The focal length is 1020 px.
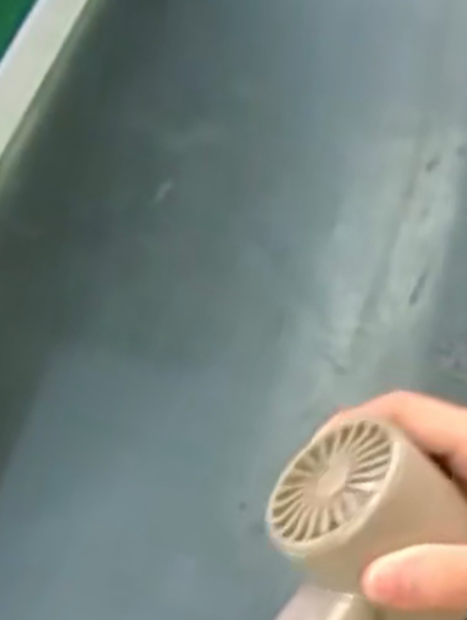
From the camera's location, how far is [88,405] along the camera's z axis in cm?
48.6

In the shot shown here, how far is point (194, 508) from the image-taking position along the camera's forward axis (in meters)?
0.448

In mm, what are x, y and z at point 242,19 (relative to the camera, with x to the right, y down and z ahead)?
(6, -182, 647)

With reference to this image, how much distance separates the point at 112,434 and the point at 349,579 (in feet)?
0.622

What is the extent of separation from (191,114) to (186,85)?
0.026m

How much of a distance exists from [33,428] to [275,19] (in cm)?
31.5

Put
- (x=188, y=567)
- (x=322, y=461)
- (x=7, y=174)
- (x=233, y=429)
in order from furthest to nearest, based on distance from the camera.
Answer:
(x=7, y=174) → (x=233, y=429) → (x=188, y=567) → (x=322, y=461)

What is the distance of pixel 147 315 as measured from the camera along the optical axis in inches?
20.17

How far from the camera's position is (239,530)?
442mm

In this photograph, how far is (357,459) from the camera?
324mm

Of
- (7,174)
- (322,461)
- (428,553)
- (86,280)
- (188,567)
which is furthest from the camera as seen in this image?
(7,174)

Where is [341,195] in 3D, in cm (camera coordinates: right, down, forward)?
(5.9, -6.3, 56.4)

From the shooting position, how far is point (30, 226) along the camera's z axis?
54.7 centimetres

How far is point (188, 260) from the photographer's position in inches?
20.88

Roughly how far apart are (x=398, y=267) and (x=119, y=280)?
14.4 cm

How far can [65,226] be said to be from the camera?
0.547 metres

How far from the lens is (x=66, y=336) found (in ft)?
1.659

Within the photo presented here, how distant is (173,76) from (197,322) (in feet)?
0.595

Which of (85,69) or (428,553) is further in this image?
(85,69)

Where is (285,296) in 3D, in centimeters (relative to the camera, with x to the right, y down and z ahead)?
(2.6, -0.7, 52.0)

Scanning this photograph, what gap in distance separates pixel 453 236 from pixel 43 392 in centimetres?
22.8

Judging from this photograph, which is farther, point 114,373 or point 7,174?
point 7,174
